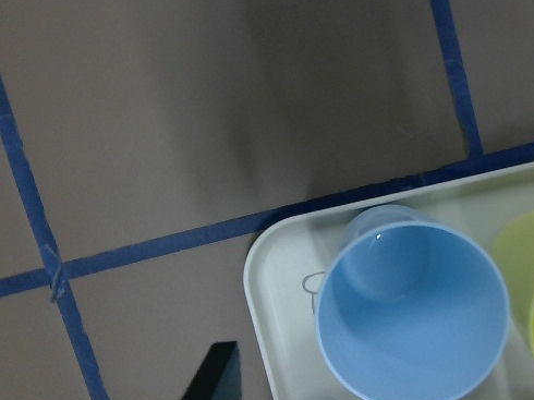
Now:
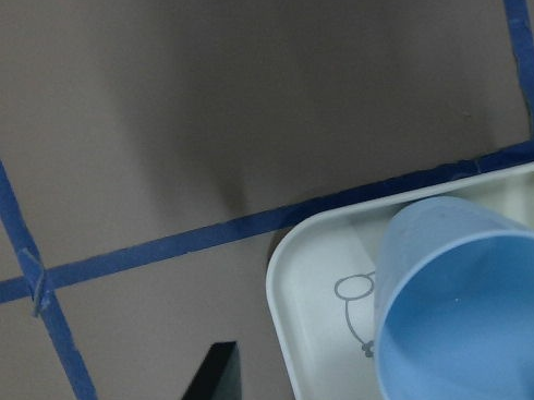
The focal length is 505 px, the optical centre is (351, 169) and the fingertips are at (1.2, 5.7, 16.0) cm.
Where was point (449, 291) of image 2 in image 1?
[397, 288]
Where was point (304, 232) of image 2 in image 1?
[276, 234]
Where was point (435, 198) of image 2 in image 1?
[384, 206]
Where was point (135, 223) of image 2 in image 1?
[140, 225]
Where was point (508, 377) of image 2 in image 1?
[435, 354]
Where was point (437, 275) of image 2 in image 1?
[387, 273]
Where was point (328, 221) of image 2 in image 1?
[296, 225]
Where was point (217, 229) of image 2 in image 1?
[205, 230]
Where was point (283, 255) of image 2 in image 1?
[258, 254]
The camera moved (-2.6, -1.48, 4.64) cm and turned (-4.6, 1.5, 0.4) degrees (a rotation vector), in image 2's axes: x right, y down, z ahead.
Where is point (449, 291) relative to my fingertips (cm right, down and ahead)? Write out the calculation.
Same point in image 1: (397, 288)
Lens distortion: small
Without the rotation = (397, 288) rotated by (4.6, -1.5, -0.4) degrees = (384, 245)
Shift in x = 384 − 449 = -65 px
Pixels from centre = 384 − 351 = 33 px
Depth = (focal length × move right − pixels from centre × move ahead) ÷ shift = (505 × (-2.6) − 33 × 4.64) ÷ (-65) = (-1313 − 153.12) ÷ (-65) = -1466.12 ÷ (-65) = 22.6 cm
Right of the camera = (x − centre x) × depth ÷ focal length = (449 − 351) × 22.6 ÷ 505 = 4.4 cm
Down from the camera = (y − centre y) × depth ÷ focal length = (291 − 169) × 22.6 ÷ 505 = 5.5 cm
From the fingertips = (right, down, depth) − fingertips = (4.4, 5.5, 22.6) − (1.2, 5.7, 16.0) = (3.2, -0.2, 6.6) cm
Between the fingers? no
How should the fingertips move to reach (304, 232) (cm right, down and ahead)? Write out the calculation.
Same point in image 1: (276, 234)
Lens distortion: small
Without the rotation = (276, 234) rotated by (4.6, -1.5, -0.4) degrees = (263, 194)
Shift in x = 263 − 304 = -41 px
Pixels from centre = 263 − 351 = -88 px
Depth = (focal length × move right − pixels from centre × move ahead) ÷ shift = (505 × (-2.6) − (-88) × 4.64) ÷ (-41) = (-1313 − (-408.32)) ÷ (-41) = -904.68 ÷ (-41) = 22.1 cm
Right of the camera = (x − centre x) × depth ÷ focal length = (304 − 351) × 22.1 ÷ 505 = -2.1 cm
Down from the camera = (y − centre y) × depth ÷ focal length = (232 − 169) × 22.1 ÷ 505 = 2.8 cm
From the fingertips = (right, down, depth) − fingertips = (-2.1, 2.8, 22.1) − (1.2, 5.7, 16.0) = (-3.3, -2.9, 6.1) cm
Between the fingers? no
